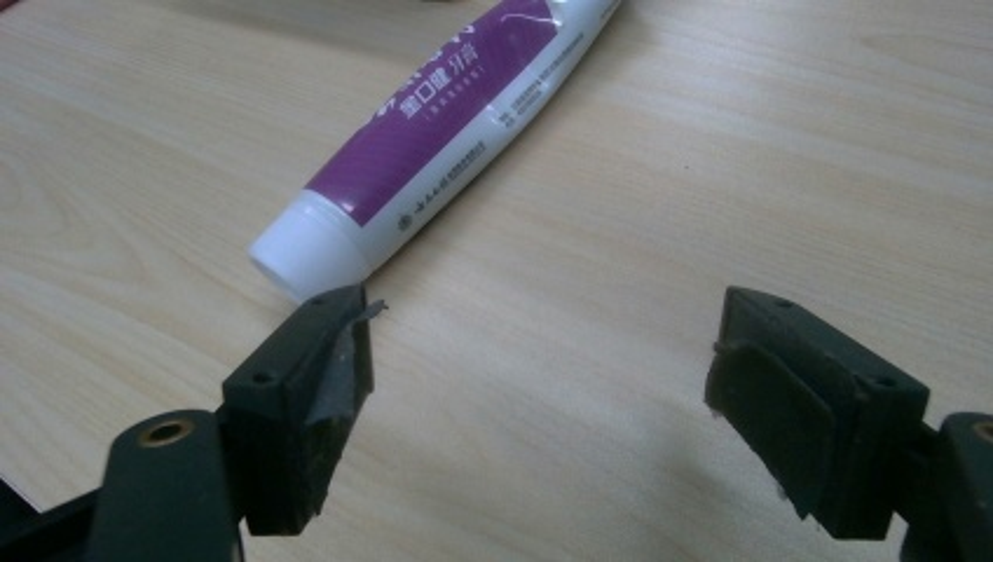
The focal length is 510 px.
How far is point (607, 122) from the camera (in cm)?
17.4
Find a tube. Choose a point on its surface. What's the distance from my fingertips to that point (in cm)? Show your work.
Where the fingertips would meet: pixel (535, 320), depth ≈ 11.2 cm
Tube: pixel (476, 92), depth ≈ 15.6 cm
Ahead = object depth - fingertip depth = 15.6 - 11.2 = 4.4 cm
Right of the fingertips ≈ -1.4 cm
Down from the fingertips ≈ -6.7 cm
Distance = √(ahead² + right² + down²) = √(4.4² + (-1.4)² + (-6.7)²) = 8.1 cm
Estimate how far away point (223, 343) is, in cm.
14.8
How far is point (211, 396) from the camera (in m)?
0.140
